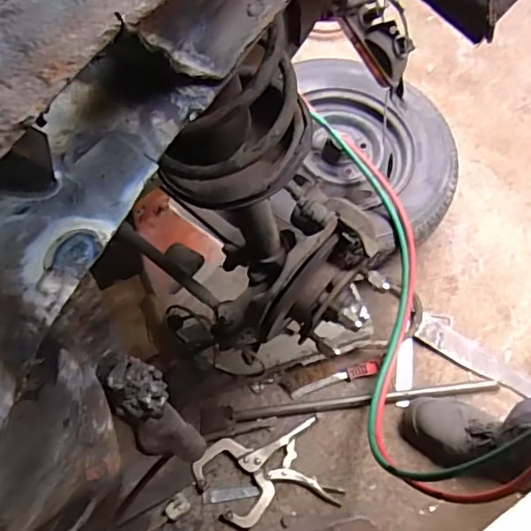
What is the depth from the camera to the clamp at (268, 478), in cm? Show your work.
Edge pixels: (224, 519), (343, 489)
Physical size across the view ≈ 23.6 cm
Size in the image = sqrt((343 - 224)^2 + (519 - 489)^2) = 123 px
Focal length ≈ 550 px
Distance = focal length * physical size / size in the image = 550 * 23.6 / 123 = 105.5 cm
